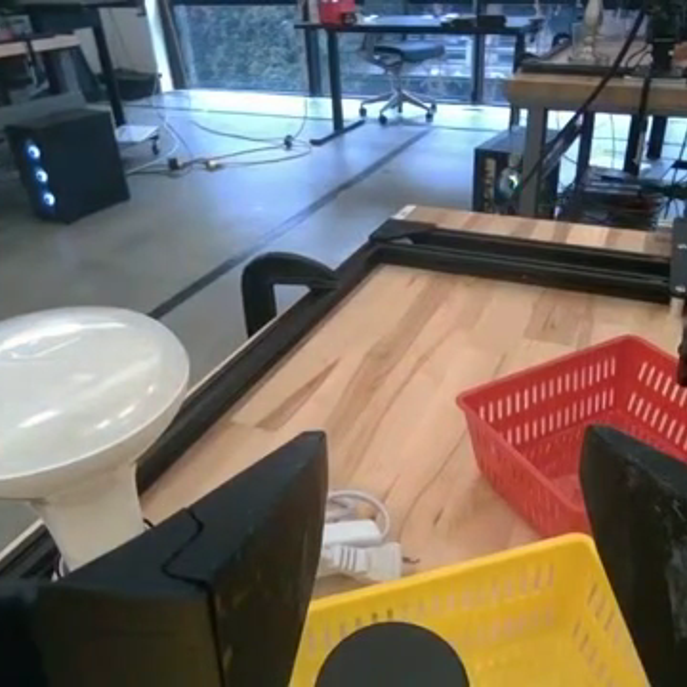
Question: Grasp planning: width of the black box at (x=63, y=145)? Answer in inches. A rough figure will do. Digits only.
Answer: 20

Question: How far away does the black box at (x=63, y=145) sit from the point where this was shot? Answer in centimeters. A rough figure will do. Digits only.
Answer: 317

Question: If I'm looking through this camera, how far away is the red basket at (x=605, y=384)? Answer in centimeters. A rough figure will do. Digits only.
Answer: 44

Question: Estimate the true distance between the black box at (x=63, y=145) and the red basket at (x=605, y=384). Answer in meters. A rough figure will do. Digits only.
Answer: 3.50

